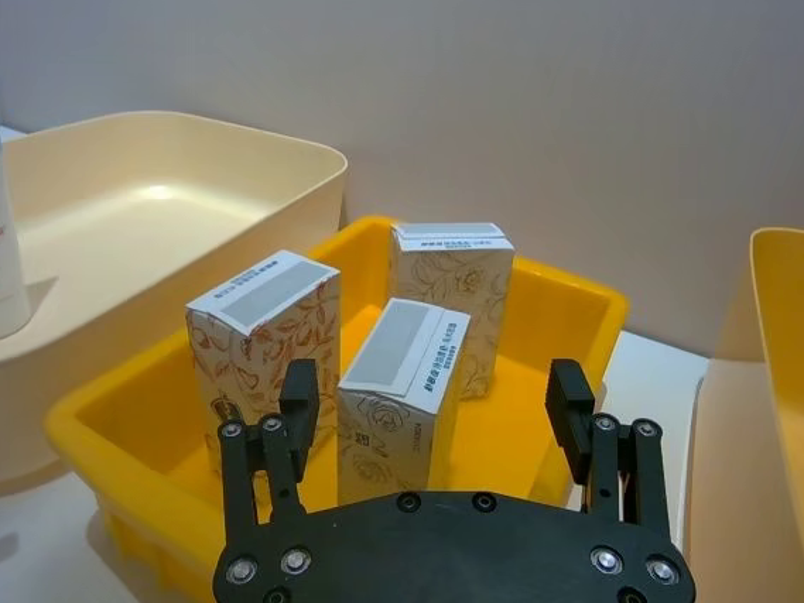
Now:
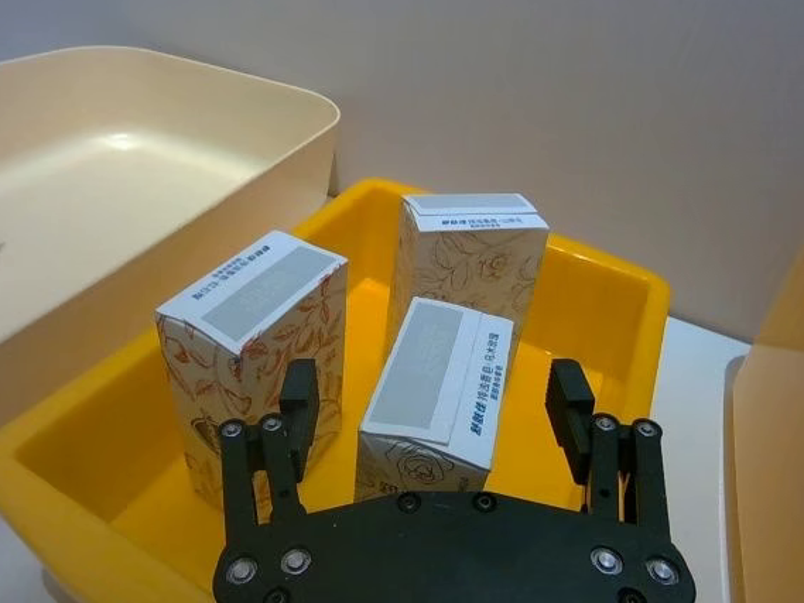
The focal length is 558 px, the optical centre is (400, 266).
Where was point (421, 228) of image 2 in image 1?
[404, 248]
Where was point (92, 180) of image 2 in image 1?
[132, 224]
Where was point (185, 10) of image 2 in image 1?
[217, 79]
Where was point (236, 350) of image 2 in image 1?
[247, 333]
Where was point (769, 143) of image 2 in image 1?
[718, 177]
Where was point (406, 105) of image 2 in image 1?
[405, 154]
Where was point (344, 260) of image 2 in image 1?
[336, 271]
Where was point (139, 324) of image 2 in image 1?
[170, 333]
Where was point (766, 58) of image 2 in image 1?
[706, 105]
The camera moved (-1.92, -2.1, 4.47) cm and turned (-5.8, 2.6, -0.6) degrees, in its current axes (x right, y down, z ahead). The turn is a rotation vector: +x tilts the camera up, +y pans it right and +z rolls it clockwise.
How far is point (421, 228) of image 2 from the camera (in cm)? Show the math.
In image 1: (404, 248)
Lens distortion: small
Corrected for the turn = (404, 248) rotated by (5.8, -2.6, 0.6) degrees = (379, 191)
Parallax in x = 379 − 421 = -42 px
Pixels from centre = 379 − 400 = -21 px
Depth = (focal length × move right − pixels from centre × move ahead) ÷ parallax = (558 × (-1.92) − (-21) × 4.47) ÷ (-42) = (-1071.36 − (-93.87)) ÷ (-42) = -977.49 ÷ (-42) = 23.3 cm
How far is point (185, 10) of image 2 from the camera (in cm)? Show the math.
In image 1: (217, 79)
Lens distortion: small
Corrected for the turn = (217, 79) rotated by (5.8, -2.6, 0.6) degrees = (183, 8)
Parallax in x = 183 − 185 = -2 px, too small to triangulate
Estimated depth ≈ 44.1 cm
